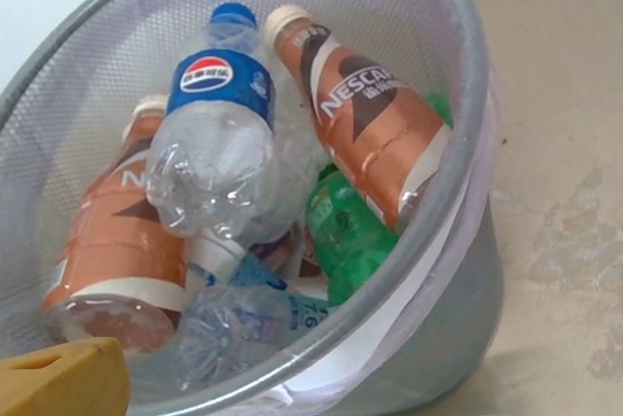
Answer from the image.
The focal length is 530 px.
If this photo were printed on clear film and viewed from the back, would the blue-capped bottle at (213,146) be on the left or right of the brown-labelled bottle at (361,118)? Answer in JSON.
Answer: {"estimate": "right"}
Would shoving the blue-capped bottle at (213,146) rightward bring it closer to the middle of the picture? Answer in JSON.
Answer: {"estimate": "yes"}
